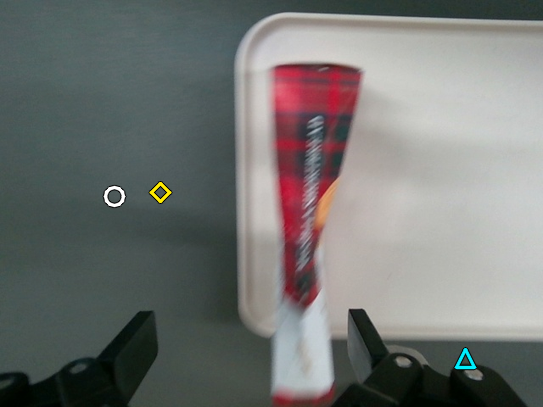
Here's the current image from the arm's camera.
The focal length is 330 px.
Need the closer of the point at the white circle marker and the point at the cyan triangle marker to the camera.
The point at the white circle marker.
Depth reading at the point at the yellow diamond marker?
266mm.
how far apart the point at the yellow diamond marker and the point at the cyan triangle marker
333mm.
